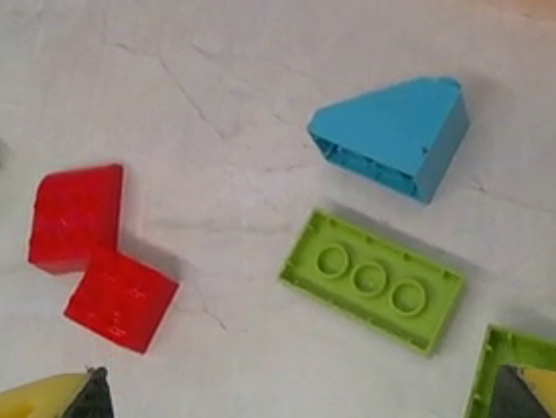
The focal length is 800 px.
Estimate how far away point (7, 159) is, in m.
0.383
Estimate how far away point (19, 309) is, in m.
0.344
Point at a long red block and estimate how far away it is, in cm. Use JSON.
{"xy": [122, 297], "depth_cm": 31.2}
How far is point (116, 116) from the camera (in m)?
0.375
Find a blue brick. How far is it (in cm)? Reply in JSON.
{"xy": [398, 134], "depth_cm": 29.4}
